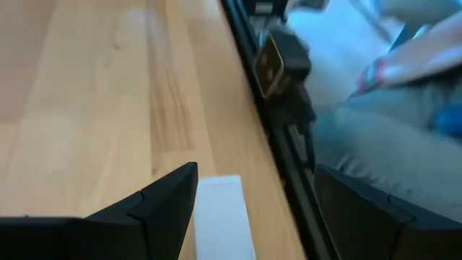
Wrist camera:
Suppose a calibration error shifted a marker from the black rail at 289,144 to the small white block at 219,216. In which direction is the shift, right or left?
left
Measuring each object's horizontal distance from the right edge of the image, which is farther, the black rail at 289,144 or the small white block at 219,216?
the small white block
